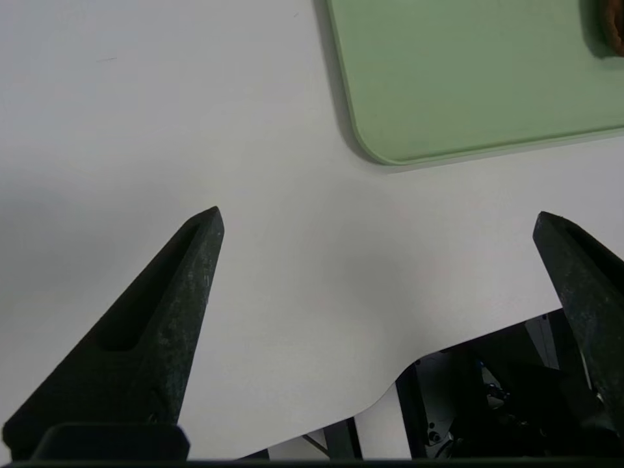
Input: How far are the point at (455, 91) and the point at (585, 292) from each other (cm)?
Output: ~27.0 centimeters
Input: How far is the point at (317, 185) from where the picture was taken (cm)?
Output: About 29.2 centimeters.
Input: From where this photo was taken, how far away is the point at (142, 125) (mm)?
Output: Around 266 millimeters.
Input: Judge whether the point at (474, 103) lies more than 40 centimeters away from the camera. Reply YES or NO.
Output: NO
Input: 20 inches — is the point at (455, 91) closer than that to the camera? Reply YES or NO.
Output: YES
